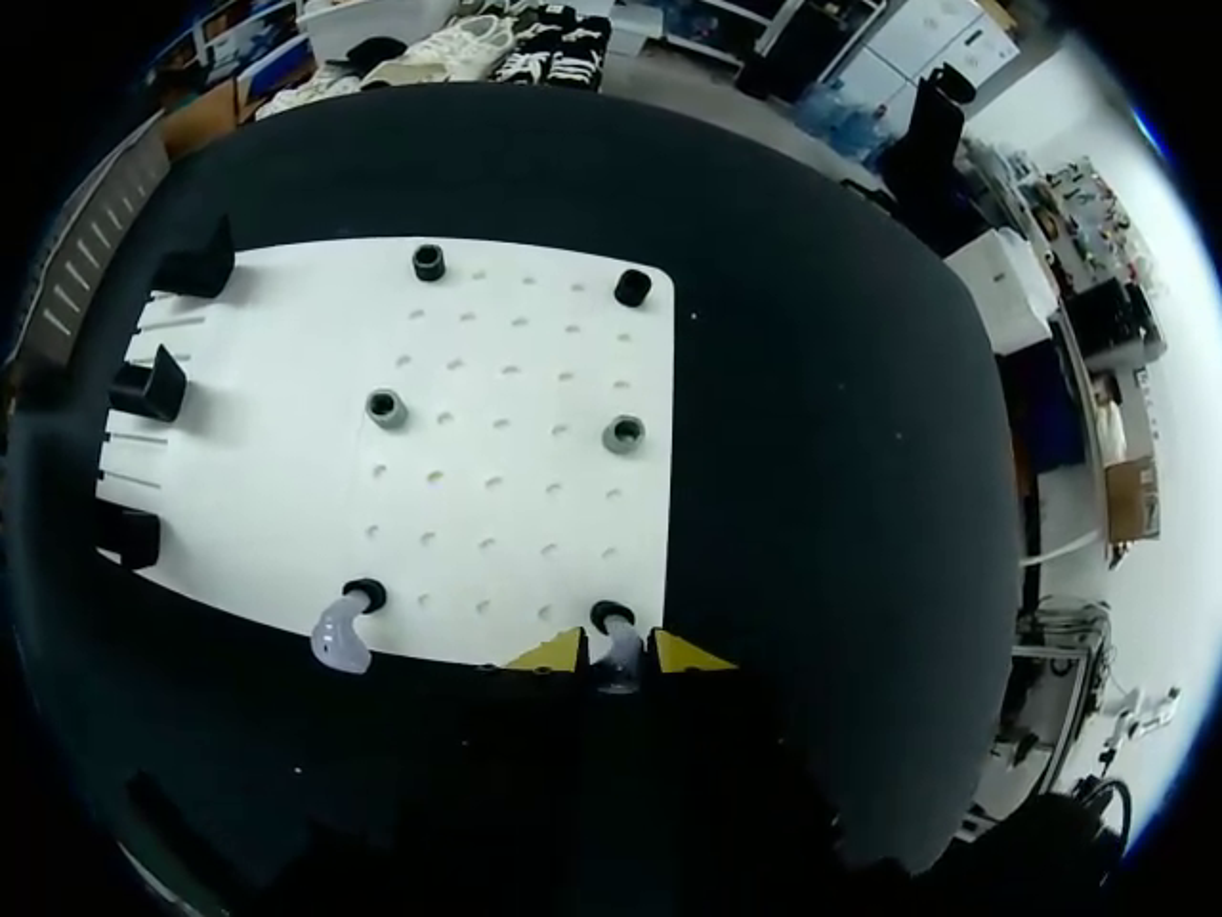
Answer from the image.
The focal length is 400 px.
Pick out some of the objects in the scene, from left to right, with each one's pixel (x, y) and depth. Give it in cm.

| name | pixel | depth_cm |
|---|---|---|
| black cylindrical cap | [375, 591] | 10.5 |
| black cylindrical cap | [428, 260] | 12.4 |
| white pegboard | [487, 444] | 12.7 |
| black cylindrical cap | [602, 610] | 12.2 |
| black cylindrical cap | [632, 287] | 14.0 |

